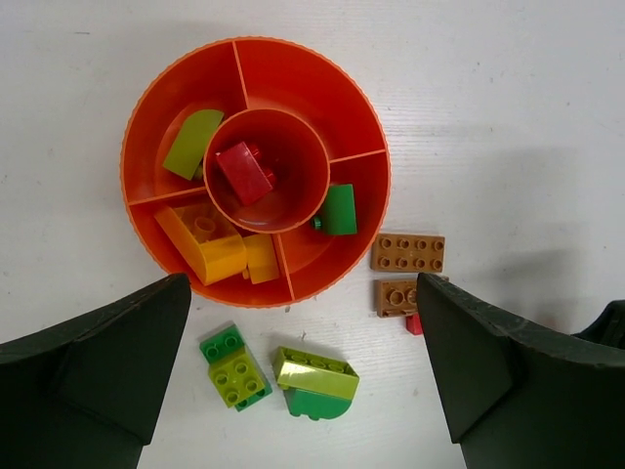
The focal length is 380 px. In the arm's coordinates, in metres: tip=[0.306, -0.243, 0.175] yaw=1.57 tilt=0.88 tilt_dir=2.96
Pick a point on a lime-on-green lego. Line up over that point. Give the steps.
Lime-on-green lego: pixel (186, 155)
Spot straight below the gripper: (275, 263)
Gap right in the image ≈ -0.053 m
Gap up in the image ≈ 0.066 m
Image right, in the arm's axes = (cos(yaw), sin(yaw)) = (cos(1.57), sin(1.57)) = (0.001, 1.000)
Image up, in the arm's axes = (-sin(yaw), cos(yaw)) = (-1.000, 0.001)
Move = gap right · image right + gap up · image up = -0.053 · (0.001, 1.000) + 0.066 · (-1.000, 0.001) = (-0.066, -0.053) m
Target = tip + move = (0.306, -0.243) + (-0.066, -0.053) = (0.240, -0.296) m
Length of the move = √((-0.066)² + (-0.053)²) = 0.085 m
Lined up to begin with (within 0.02 m)? 0.085 ≥ 0.02, so no
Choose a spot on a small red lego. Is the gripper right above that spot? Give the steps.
Small red lego: pixel (250, 180)
Spot straight below the gripper: (275, 263)
Gap right in the image ≈ -0.016 m
Gap up in the image ≈ 0.048 m
Image right, in the arm's axes = (cos(yaw), sin(yaw)) = (cos(1.57), sin(1.57)) = (0.001, 1.000)
Image up, in the arm's axes = (-sin(yaw), cos(yaw)) = (-1.000, 0.001)
Move = gap right · image right + gap up · image up = -0.016 · (0.001, 1.000) + 0.048 · (-1.000, 0.001) = (-0.048, -0.016) m
Target = tip + move = (0.306, -0.243) + (-0.048, -0.016) = (0.258, -0.259) m
Length of the move = √((-0.048)² + (-0.016)²) = 0.051 m
Lined up (within 0.02 m)? 0.051 ≥ 0.02, so no
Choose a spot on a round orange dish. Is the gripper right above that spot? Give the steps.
Round orange dish: pixel (264, 80)
Spot straight below the gripper: (275, 263)
Gap right in the image ≈ -0.004 m
Gap up in the image ≈ 0.119 m
Image right, in the arm's axes = (cos(yaw), sin(yaw)) = (cos(1.57), sin(1.57)) = (0.001, 1.000)
Image up, in the arm's axes = (-sin(yaw), cos(yaw)) = (-1.000, 0.001)
Move = gap right · image right + gap up · image up = -0.004 · (0.001, 1.000) + 0.119 · (-1.000, 0.001) = (-0.119, -0.004) m
Target = tip + move = (0.306, -0.243) + (-0.119, -0.004) = (0.187, -0.247) m
Length of the move = √((-0.119)² + (-0.004)²) = 0.119 m
Lined up (within 0.02 m)? 0.119 ≥ 0.02, so no
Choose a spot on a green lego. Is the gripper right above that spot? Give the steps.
Green lego: pixel (317, 405)
Spot straight below the gripper: (275, 263)
Gap right in the image ≈ 0.037 m
Gap up in the image ≈ -0.116 m
Image right, in the arm's axes = (cos(yaw), sin(yaw)) = (cos(1.57), sin(1.57)) = (0.001, 1.000)
Image up, in the arm's axes = (-sin(yaw), cos(yaw)) = (-1.000, 0.001)
Move = gap right · image right + gap up · image up = 0.037 · (0.001, 1.000) + (-0.116) · (-1.000, 0.001) = (0.116, 0.037) m
Target = tip + move = (0.306, -0.243) + (0.116, 0.037) = (0.422, -0.206) m
Length of the move = √(0.116² + 0.037²) = 0.122 m
Lined up (within 0.02 m)? 0.122 ≥ 0.02, so no
